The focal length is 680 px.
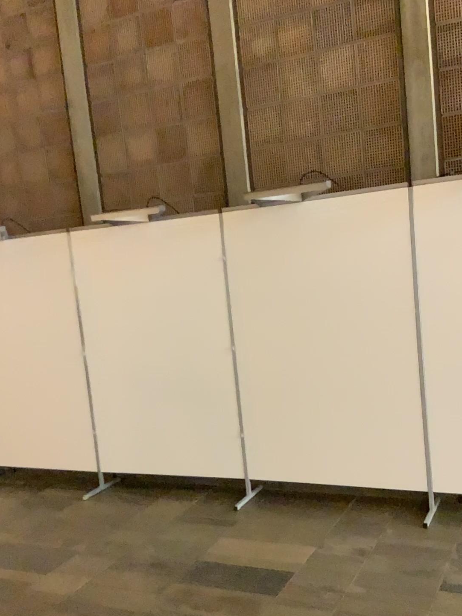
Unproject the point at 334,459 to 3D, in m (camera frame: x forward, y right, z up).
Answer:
(4.28, 0.66, -0.96)

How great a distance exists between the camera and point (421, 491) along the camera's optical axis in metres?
4.11

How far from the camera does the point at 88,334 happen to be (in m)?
5.00

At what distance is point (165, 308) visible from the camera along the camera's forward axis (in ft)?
15.4

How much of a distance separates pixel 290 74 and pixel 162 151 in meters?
1.05

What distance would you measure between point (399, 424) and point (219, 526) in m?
1.26

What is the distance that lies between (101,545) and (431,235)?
8.63 feet

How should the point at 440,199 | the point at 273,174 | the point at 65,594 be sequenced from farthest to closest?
the point at 273,174
the point at 440,199
the point at 65,594

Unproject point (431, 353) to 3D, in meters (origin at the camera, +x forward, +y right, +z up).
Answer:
(3.92, 1.16, -0.26)

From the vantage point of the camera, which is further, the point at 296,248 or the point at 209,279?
the point at 209,279

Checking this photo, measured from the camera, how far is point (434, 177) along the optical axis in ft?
13.0

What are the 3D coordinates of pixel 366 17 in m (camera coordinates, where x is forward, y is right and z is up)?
(4.11, 0.81, 1.72)

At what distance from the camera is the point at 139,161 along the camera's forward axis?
195 inches

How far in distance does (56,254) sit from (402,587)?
130 inches

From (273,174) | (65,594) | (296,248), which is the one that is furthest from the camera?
(273,174)

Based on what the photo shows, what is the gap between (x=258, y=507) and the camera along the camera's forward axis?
4393 mm

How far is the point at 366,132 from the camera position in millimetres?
4198

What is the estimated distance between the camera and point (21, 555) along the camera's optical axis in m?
3.97

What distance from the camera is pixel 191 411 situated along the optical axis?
15.5 feet

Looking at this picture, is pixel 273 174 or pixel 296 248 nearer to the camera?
pixel 296 248

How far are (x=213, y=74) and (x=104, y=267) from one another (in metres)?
1.50

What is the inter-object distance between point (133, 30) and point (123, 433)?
2845 mm
